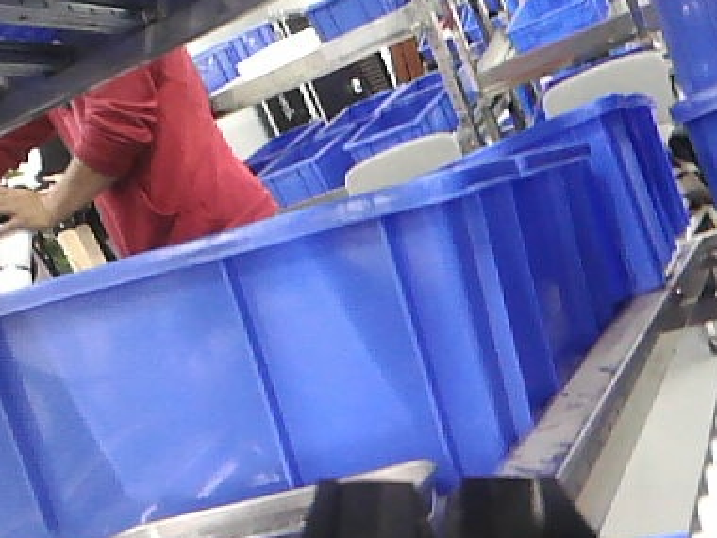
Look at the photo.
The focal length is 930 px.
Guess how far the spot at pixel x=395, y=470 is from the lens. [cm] 52.7 cm, roughly.
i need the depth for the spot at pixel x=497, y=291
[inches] Estimated at 20.3 in.
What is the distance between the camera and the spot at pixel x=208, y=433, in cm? The camera is 57.9 cm from the spot at pixel x=208, y=433.
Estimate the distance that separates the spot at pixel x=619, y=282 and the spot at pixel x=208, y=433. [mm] Around 409 mm.
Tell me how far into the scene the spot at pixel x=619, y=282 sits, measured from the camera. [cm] Close to 81.2 cm.
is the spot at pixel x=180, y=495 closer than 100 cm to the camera Yes
